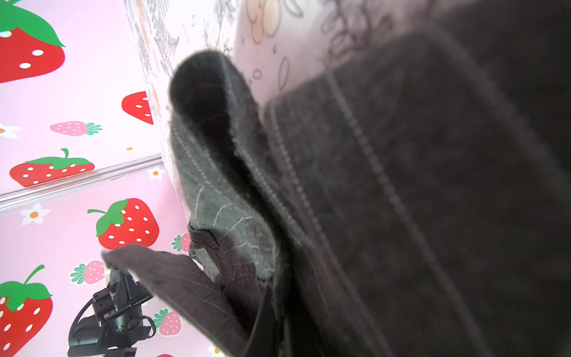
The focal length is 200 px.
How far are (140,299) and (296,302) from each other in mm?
510

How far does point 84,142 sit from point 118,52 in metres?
0.315

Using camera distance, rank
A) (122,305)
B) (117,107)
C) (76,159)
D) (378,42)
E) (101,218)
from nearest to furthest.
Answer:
(378,42)
(122,305)
(117,107)
(76,159)
(101,218)

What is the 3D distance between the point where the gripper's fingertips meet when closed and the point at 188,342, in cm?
80.1

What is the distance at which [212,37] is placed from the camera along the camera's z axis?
0.089m

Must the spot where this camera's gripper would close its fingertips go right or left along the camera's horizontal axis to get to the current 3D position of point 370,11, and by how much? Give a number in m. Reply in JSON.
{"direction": "right", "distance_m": 0.016}

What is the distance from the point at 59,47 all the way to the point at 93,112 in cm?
17.2

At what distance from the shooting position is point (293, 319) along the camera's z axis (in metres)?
0.067

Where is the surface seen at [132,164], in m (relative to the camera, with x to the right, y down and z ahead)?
(-0.556, -0.033, 0.741)

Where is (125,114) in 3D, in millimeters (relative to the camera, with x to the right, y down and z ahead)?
(-426, -150, 544)

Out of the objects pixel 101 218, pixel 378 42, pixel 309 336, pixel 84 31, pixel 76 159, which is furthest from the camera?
pixel 101 218

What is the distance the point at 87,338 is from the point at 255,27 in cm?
63.6

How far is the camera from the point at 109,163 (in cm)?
69.4

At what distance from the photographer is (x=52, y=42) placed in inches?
13.36

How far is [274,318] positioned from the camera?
0.223ft

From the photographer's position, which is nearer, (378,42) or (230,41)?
(378,42)

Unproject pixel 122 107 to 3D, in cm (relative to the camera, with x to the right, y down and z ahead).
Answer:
(-41.4, -16.1, 51.6)

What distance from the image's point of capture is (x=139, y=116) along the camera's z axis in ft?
1.871

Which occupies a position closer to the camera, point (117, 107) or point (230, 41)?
point (230, 41)

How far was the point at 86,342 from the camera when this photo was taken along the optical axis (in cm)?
40.9

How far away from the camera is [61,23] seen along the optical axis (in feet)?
1.065

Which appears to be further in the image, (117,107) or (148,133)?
(148,133)

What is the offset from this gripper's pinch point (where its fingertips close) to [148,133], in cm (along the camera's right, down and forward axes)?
(-43.7, -17.5, 55.8)

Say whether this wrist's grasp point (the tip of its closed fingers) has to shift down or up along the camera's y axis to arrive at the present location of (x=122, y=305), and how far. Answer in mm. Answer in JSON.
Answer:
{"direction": "down", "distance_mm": 198}

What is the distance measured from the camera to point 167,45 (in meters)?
0.158

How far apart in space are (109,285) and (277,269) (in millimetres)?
514

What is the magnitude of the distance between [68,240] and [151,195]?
9.81 inches
